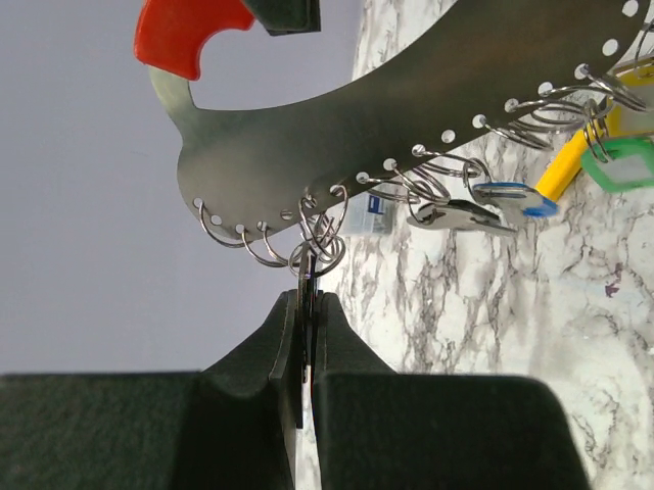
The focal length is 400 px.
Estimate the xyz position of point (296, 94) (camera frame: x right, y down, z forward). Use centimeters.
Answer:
(-5.8, -27.0, 69.3)

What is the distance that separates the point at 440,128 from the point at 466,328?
31.3 cm

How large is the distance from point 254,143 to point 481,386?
11.8 cm

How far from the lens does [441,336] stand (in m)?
0.432

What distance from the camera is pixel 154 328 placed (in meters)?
0.646

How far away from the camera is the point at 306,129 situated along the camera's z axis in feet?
0.429

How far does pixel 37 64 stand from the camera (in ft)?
1.769

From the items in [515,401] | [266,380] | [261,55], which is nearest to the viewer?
[515,401]

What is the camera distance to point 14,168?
546mm

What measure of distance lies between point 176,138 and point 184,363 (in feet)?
1.215

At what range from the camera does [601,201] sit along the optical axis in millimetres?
294

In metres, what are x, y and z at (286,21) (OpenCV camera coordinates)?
(-0.012, -0.063, 0.109)

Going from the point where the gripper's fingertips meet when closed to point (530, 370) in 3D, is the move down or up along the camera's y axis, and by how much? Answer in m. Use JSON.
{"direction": "down", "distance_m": 0.081}

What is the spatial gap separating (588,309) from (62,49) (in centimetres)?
69.5

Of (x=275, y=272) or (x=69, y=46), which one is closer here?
(x=69, y=46)

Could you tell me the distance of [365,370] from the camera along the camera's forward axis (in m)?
0.077

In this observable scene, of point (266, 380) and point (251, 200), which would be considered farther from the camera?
point (251, 200)

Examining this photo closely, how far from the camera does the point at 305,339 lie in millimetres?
117

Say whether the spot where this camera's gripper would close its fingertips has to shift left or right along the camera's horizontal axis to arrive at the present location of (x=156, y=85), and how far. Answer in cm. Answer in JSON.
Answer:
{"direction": "left", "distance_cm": 4.8}

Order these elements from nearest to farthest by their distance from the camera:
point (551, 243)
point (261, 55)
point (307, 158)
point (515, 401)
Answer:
point (515, 401) → point (307, 158) → point (551, 243) → point (261, 55)

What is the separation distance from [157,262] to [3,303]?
20.9cm

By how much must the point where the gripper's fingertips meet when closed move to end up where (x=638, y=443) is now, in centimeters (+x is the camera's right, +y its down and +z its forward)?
(20.5, 10.6, 10.7)

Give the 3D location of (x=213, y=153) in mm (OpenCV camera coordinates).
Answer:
(-40, -33, 136)

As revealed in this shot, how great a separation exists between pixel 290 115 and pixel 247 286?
0.596m

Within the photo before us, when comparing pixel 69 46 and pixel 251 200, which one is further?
pixel 69 46

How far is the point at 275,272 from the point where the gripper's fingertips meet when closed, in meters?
0.576

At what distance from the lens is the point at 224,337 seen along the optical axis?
2.278 ft
